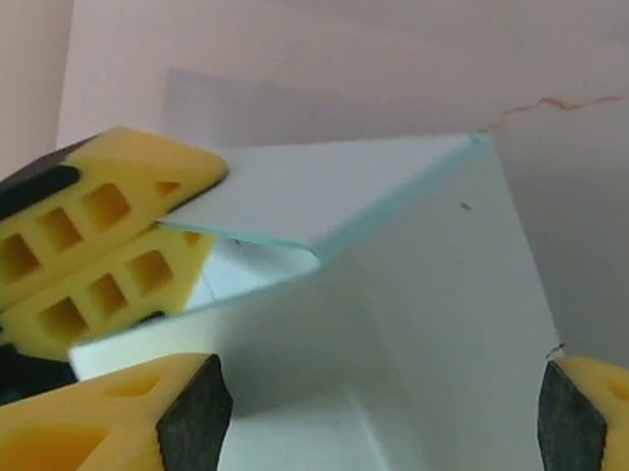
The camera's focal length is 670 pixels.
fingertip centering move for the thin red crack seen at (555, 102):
right 44 mm, then up 6 mm
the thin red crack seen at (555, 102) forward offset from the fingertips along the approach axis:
88 mm
